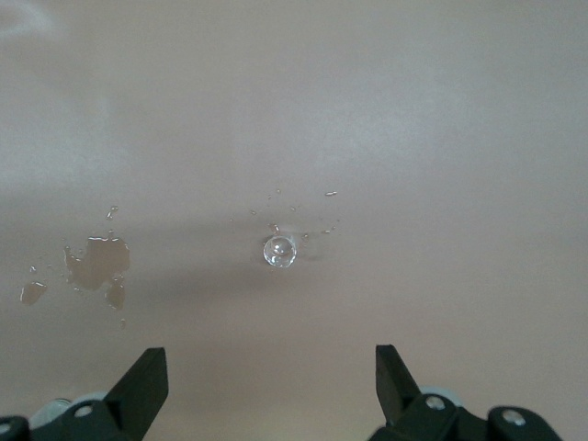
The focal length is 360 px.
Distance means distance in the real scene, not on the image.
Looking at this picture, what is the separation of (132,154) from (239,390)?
0.470 metres

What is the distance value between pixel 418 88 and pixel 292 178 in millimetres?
255

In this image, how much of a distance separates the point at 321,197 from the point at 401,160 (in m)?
0.149

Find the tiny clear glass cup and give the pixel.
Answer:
(278, 250)

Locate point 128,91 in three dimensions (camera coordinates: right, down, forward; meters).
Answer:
(-0.283, -0.220, 0.595)

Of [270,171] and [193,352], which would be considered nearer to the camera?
[270,171]

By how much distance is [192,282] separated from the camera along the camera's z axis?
63.9 cm

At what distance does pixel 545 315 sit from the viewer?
2.061 feet

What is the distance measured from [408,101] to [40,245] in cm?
69.4

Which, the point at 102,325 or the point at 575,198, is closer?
the point at 575,198

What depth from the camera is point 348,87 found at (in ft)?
1.921

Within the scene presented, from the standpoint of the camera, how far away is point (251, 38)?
1.899ft

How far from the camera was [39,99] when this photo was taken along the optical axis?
1.972 ft

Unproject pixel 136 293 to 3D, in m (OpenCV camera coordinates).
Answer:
(-0.291, 0.131, 0.645)

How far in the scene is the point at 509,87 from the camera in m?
0.577

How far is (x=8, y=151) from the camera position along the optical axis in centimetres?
61.6

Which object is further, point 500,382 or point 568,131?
point 500,382

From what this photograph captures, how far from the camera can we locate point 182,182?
2.016ft
